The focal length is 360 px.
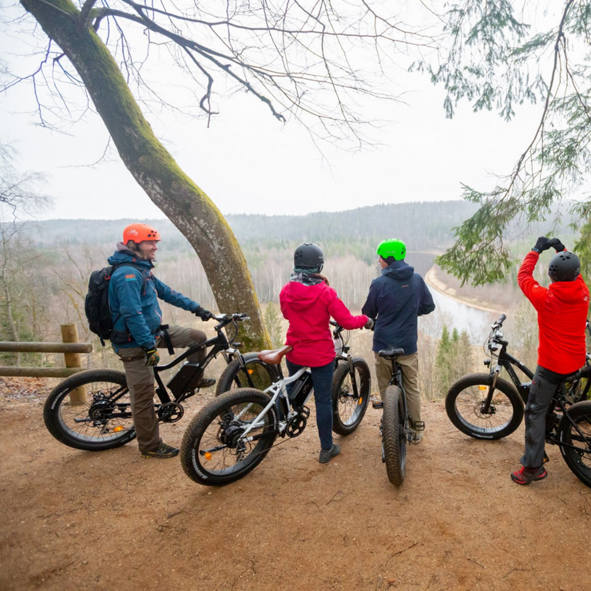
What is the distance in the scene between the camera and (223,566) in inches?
91.8

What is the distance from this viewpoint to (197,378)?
12.4 feet

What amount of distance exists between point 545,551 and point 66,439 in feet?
13.8

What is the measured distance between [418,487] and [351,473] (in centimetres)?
57

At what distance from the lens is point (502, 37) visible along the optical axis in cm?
448

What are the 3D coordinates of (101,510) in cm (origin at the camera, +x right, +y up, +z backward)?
(-157, -174, -289)

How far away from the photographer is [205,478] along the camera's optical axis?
9.61 ft

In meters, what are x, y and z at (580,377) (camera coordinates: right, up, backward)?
(2.55, -0.73, -3.20)

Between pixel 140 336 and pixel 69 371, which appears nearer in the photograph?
pixel 140 336

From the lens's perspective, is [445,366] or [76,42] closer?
[76,42]

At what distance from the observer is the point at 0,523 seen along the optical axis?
9.10ft

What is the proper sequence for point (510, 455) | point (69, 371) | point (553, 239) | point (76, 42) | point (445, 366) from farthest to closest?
point (445, 366) > point (69, 371) > point (76, 42) > point (510, 455) > point (553, 239)

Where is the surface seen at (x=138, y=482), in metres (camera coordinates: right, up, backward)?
(-1.41, -1.69, -3.21)

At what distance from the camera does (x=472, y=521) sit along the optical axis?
2648 mm

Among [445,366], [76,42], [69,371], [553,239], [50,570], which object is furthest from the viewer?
[445,366]

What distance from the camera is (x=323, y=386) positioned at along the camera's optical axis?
3.25 m

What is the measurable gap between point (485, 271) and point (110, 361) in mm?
21252

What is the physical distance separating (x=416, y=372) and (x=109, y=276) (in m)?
3.07

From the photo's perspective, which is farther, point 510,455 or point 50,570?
point 510,455

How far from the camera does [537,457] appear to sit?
9.78ft

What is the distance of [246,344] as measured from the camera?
4551mm

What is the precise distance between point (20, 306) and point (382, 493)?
18561 millimetres

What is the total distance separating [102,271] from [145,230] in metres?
0.54
